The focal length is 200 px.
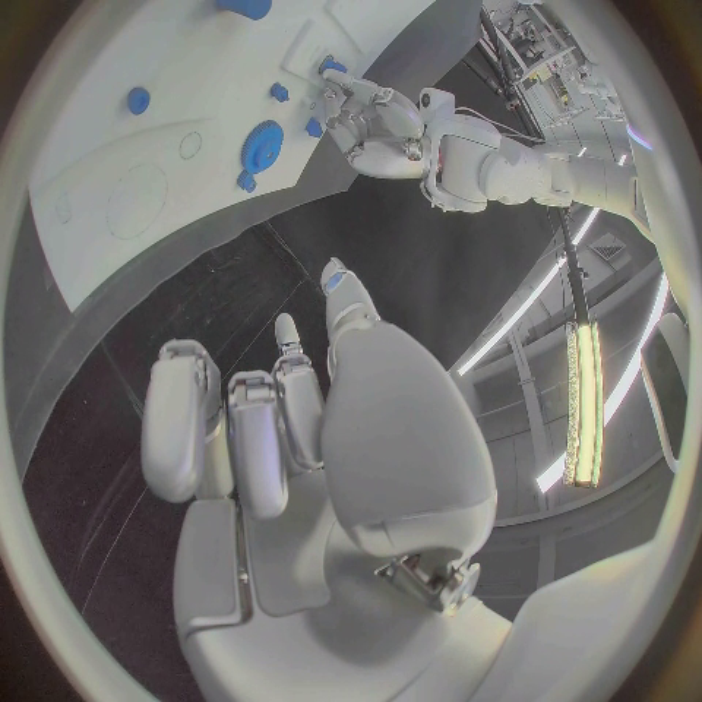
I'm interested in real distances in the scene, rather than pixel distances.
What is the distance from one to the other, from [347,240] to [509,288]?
1026 millimetres

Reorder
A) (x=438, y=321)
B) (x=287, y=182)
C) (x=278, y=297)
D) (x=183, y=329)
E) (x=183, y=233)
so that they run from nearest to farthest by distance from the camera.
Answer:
(x=183, y=233) → (x=287, y=182) → (x=183, y=329) → (x=278, y=297) → (x=438, y=321)

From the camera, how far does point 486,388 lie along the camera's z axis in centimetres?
223.9

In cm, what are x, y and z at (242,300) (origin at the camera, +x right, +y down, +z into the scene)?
(-41.7, -16.3, 73.9)

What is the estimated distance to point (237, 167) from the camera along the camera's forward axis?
17.5cm

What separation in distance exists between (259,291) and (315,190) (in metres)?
0.477

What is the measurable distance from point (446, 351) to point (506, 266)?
577mm

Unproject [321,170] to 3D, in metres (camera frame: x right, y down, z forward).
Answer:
(-0.051, -0.318, 0.367)

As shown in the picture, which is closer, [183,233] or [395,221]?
[183,233]

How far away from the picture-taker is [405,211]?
2.720 ft

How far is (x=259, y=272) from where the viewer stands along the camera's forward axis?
0.804 metres

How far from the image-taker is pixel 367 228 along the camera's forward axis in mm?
883

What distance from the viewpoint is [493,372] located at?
2.215m

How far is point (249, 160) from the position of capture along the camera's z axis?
168 mm

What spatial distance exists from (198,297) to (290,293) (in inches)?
16.31

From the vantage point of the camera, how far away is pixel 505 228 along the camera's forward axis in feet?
2.636

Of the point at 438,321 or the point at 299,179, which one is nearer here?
the point at 299,179

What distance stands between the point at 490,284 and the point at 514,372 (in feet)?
6.013

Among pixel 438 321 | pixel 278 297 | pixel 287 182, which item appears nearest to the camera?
pixel 287 182

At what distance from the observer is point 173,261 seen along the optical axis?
0.187 metres

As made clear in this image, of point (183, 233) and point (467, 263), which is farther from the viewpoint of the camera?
point (467, 263)

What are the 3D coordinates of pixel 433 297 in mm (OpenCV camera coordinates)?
(500, -234, 1024)

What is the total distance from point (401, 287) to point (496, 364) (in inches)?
85.40
